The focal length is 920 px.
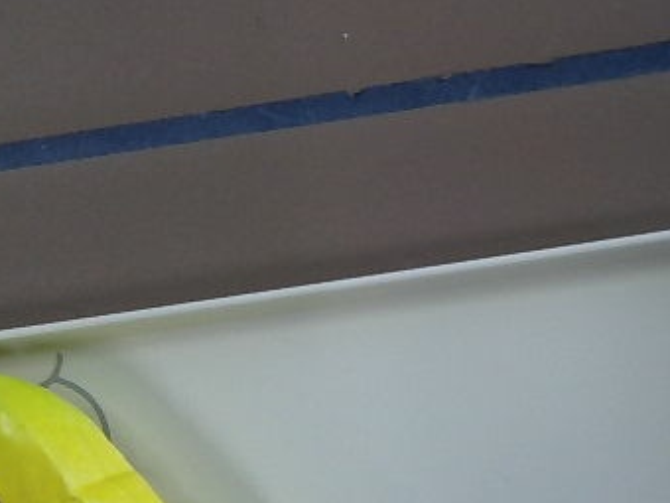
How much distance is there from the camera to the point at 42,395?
1.072ft

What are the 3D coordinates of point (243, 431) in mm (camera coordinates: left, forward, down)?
(32, 327, 63)

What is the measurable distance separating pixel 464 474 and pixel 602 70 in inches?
5.66

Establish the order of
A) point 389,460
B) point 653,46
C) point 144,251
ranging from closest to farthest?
1. point 653,46
2. point 389,460
3. point 144,251

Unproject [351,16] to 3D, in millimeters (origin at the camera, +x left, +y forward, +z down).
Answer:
(-6, 317, -81)

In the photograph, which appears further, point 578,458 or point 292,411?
point 292,411

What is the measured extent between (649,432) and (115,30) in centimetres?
23.3

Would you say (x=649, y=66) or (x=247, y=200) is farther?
(x=247, y=200)

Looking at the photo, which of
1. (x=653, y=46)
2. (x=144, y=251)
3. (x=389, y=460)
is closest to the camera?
(x=653, y=46)

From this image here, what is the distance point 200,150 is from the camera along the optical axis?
0.33 m

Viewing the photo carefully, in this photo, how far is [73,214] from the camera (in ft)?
1.12

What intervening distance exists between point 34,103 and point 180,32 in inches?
2.40

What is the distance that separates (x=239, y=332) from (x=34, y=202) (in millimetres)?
91

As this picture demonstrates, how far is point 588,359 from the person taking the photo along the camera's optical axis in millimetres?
299

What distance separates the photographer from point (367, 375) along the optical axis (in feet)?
1.04

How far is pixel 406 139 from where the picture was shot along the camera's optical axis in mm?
314

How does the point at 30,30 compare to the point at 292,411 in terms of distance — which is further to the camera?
the point at 30,30

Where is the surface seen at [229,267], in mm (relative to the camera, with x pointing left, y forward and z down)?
(37, 329, 6)

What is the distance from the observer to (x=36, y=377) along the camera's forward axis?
13.60 inches

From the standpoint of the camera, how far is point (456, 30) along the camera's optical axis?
0.31 m

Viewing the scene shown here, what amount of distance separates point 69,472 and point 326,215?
11.8 centimetres

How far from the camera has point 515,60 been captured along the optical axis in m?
0.30
